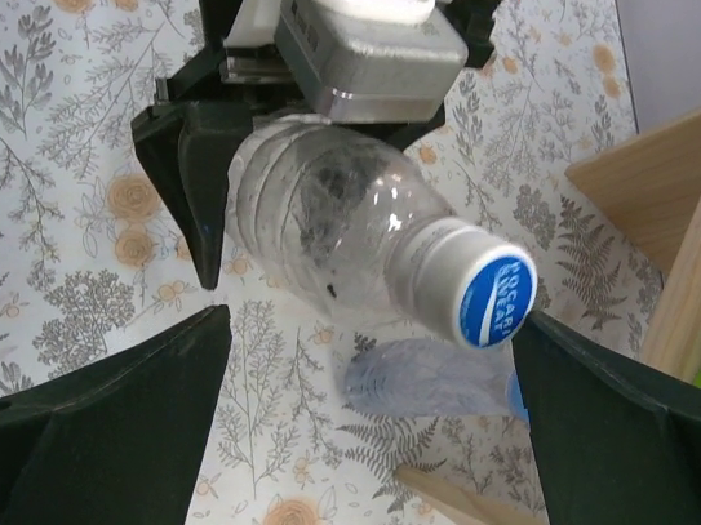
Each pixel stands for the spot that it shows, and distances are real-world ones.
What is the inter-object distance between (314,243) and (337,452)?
316 mm

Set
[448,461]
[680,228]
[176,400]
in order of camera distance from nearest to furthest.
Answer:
[176,400] < [448,461] < [680,228]

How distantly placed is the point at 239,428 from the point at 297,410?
0.158 feet

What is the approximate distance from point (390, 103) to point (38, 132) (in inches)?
14.13

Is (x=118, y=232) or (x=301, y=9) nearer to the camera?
(x=301, y=9)

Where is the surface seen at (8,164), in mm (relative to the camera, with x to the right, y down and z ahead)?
(-251, -72, 379)

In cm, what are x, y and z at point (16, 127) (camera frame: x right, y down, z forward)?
(-25.0, -10.1, 38.5)

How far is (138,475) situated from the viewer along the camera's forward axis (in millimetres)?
95

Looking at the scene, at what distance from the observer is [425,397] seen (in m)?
0.331

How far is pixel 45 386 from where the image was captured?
0.090 meters

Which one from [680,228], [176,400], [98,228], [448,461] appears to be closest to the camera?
[176,400]

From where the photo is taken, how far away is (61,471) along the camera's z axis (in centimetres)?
7.2

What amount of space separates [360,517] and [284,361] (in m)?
0.146

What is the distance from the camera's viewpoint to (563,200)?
568 millimetres

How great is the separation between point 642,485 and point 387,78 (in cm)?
10.2

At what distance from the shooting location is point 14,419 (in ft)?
0.225

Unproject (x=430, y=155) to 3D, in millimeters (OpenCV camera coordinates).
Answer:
(82, -109, 513)

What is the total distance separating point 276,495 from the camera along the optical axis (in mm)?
406

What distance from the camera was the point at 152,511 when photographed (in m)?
0.101

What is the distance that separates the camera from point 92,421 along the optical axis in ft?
0.261

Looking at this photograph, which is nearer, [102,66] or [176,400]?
[176,400]

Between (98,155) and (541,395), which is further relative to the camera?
(98,155)

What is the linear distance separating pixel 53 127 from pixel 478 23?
366 millimetres
